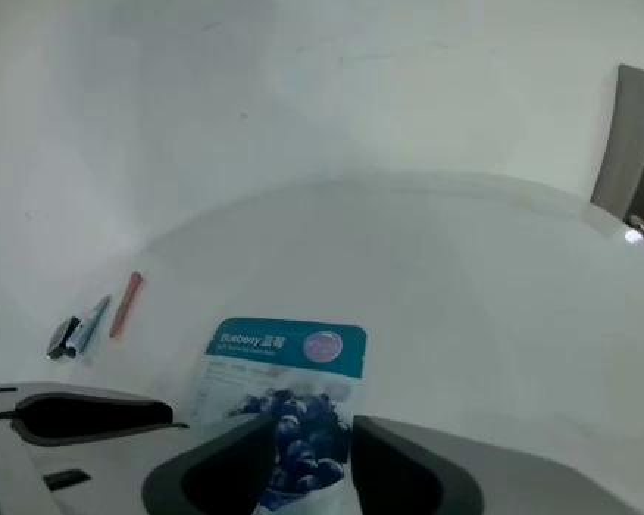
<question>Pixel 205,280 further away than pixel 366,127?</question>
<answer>No</answer>
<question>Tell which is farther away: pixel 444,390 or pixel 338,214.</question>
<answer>pixel 338,214</answer>
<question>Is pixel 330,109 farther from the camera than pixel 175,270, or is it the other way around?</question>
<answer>pixel 330,109</answer>
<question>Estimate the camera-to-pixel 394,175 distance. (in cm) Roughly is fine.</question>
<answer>31</answer>
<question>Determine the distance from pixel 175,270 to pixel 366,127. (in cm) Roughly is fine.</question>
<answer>35</answer>
